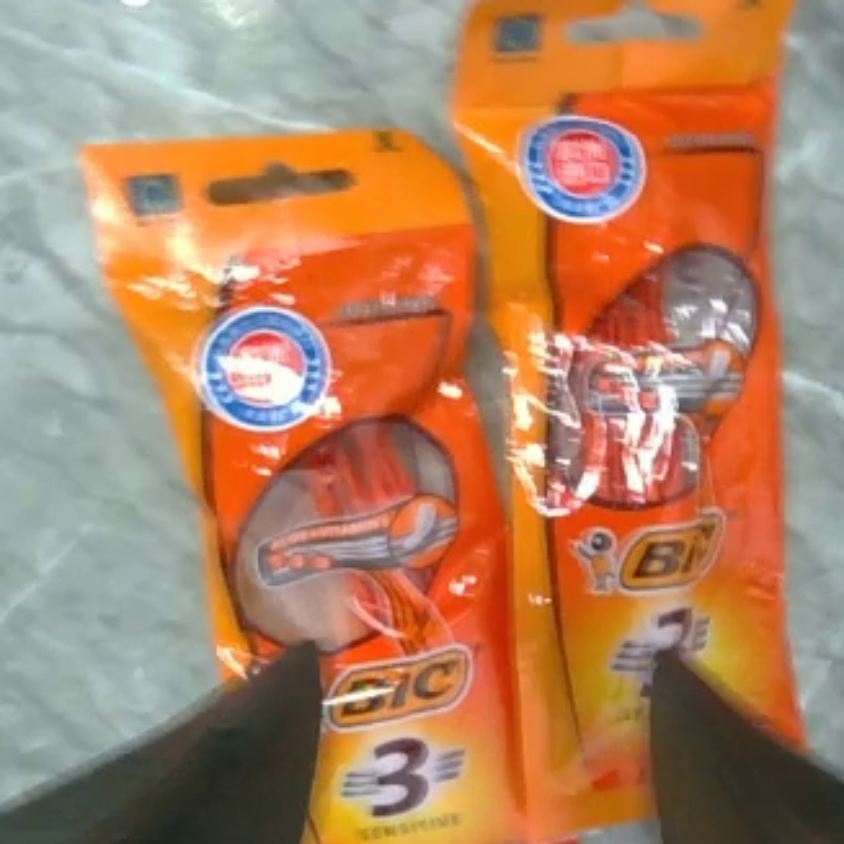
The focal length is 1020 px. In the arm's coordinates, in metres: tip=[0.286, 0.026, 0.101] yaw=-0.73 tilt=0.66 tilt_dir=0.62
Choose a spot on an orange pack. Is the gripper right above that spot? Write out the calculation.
Orange pack: at (612, 101)
Where the gripper would land: (437, 550)
Gap right in the picture ~ 0.038 m
Gap up in the picture ~ 0.091 m
Picture right, in the arm's axes = (cos(yaw), sin(yaw)) = (cos(-0.73), sin(-0.73)) = (0.745, -0.667)
Picture up, in the arm's axes = (-sin(yaw), cos(yaw)) = (0.667, 0.745)
Move = gap right * picture right + gap up * picture up = 0.038 * (0.745, -0.667) + 0.091 * (0.667, 0.745) = (0.089, 0.042) m
New position = tip + move = (0.286, 0.026) + (0.089, 0.042) = (0.375, 0.068) m
Distance to move = sqrt(0.089**2 + 0.042**2) = 0.098 m
Lined up (within 0.02 m)? 0.098 >= 0.02, so no
